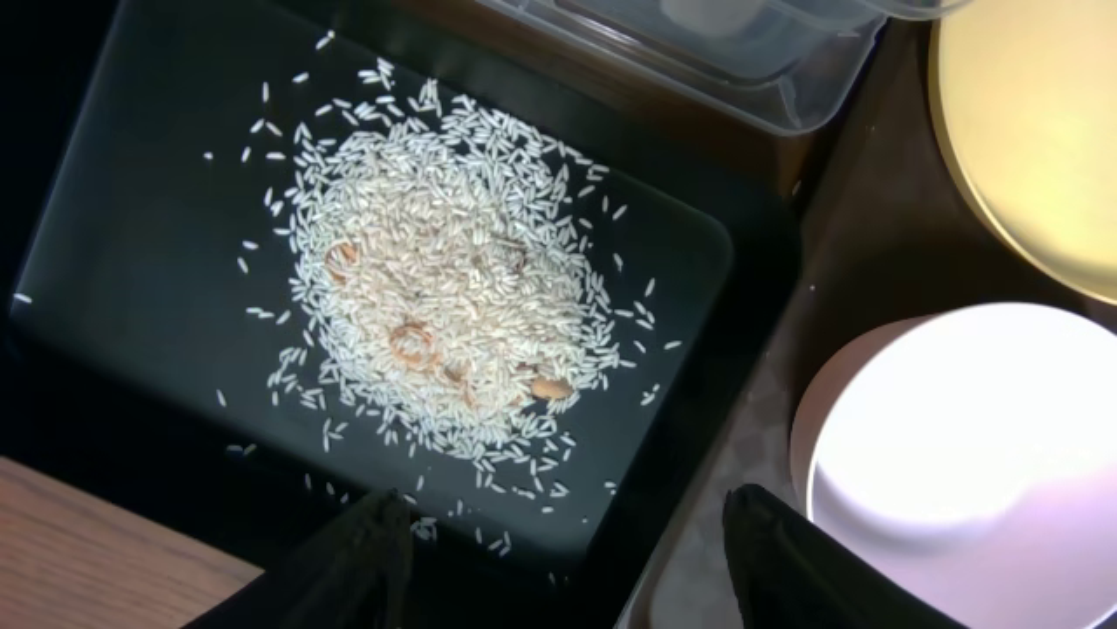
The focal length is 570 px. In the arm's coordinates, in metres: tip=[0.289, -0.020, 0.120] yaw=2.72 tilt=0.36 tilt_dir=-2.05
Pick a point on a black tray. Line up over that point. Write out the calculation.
Black tray: pixel (137, 338)
Going straight down, the gripper lands at: (553, 372)
Gap right in the picture ≈ -0.164 m
Gap up in the picture ≈ 0.012 m
Picture right, in the arm's axes = (cos(yaw), sin(yaw)) = (cos(2.72), sin(2.72)) = (-0.912, 0.409)
Picture up, in the arm's axes = (-sin(yaw), cos(yaw)) = (-0.409, -0.912)
Move = gap right × picture right + gap up × picture up = -0.164 × (-0.912, 0.409) + 0.012 × (-0.409, -0.912) = (0.145, -0.078) m
Target = tip + move = (0.289, -0.020) + (0.145, -0.078) = (0.434, -0.098) m
Distance to move = √(0.145² + (-0.078)²) = 0.165 m
Already lined up (within 0.02 m)? 0.165 ≥ 0.02, so no
